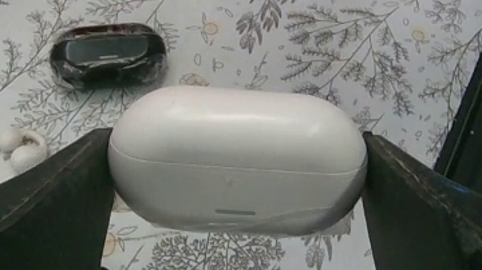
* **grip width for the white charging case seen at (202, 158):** 3.5cm
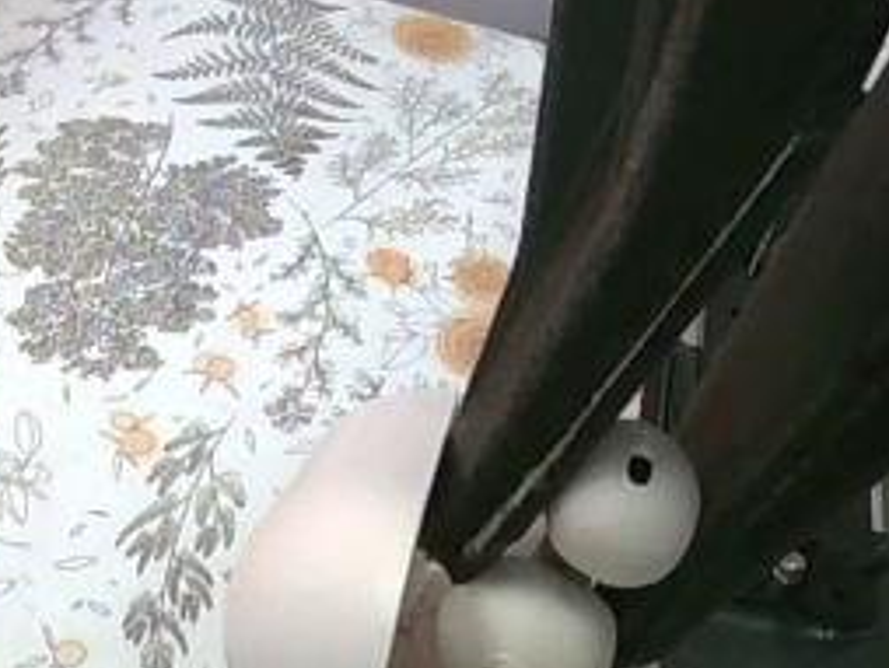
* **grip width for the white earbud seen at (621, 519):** 1.1cm
